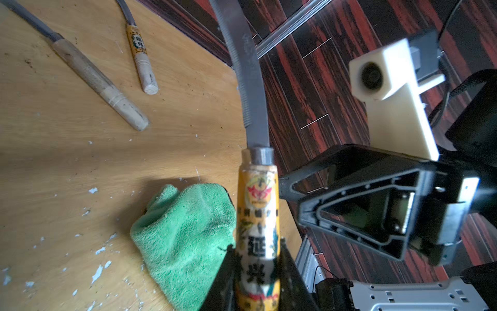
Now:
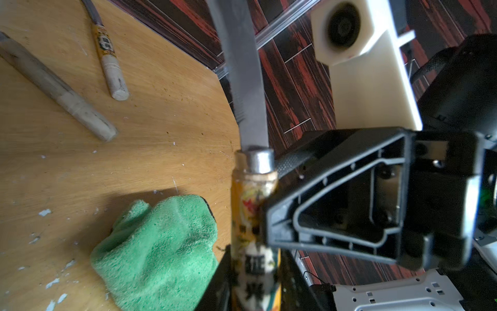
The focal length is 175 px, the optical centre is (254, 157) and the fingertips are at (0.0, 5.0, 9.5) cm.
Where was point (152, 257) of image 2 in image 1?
[181, 235]
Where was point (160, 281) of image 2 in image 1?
[188, 257]
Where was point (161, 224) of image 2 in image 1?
[189, 207]
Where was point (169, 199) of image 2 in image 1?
[194, 185]
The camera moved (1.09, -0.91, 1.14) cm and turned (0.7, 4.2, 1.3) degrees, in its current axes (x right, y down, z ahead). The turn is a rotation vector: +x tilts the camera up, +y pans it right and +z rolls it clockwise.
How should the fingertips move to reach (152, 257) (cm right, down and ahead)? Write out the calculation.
Match in image 1: (181, 235)
Lens distortion: small
With the camera's turn undone = (181, 235) rotated by (-0.7, -4.2, -1.3) degrees = (167, 242)
Shift in x = 167 - 152 = 15 px
Pixels from centre = 167 - 254 = -87 px
Depth = (focal length * move right - pixels from centre * move ahead) / shift = (175 * 1.09 - (-87) * 1.14) / 15 = (190.75 - (-99.18)) / 15 = 289.93 / 15 = 19.3 cm
Right of the camera ~ -11.4 cm
Down from the camera ~ 10.3 cm
Offset = (right, down, depth) - fingertips = (-11.4, 10.3, 19.3) - (0.0, 5.0, 9.5) = (-11.4, 5.3, 9.8) cm
Would the fingertips close on that exact spot? no
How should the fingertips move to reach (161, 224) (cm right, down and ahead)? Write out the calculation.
Match in image 1: (189, 207)
Lens distortion: small
With the camera's turn undone = (189, 207) rotated by (-0.7, -4.2, -1.3) degrees = (175, 213)
Shift in x = 175 - 161 = 14 px
Pixels from centre = 175 - 254 = -79 px
Depth = (focal length * move right - pixels from centre * move ahead) / shift = (175 * 1.09 - (-79) * 1.14) / 14 = (190.75 - (-90.06)) / 14 = 280.81 / 14 = 20.1 cm
Right of the camera ~ -10.7 cm
Down from the camera ~ 7.3 cm
Offset = (right, down, depth) - fingertips = (-10.7, 7.3, 20.1) - (0.0, 5.0, 9.5) = (-10.7, 2.3, 10.6) cm
Would the fingertips close on that exact spot? no
